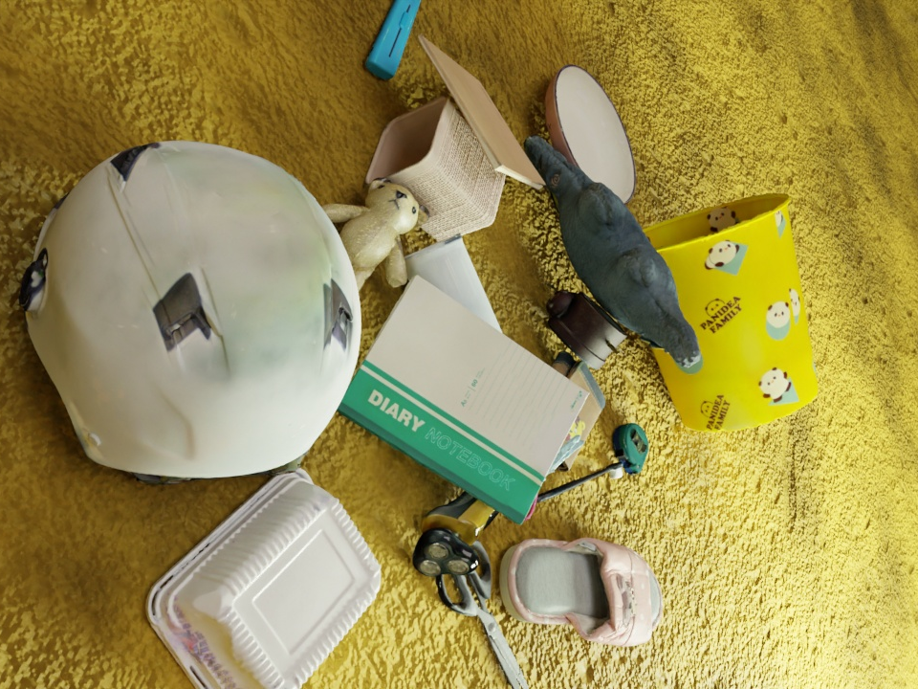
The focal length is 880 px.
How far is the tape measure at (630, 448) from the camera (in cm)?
108.7
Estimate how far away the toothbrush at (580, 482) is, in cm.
100.1
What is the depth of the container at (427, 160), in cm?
88.6
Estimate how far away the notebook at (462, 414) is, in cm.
82.2
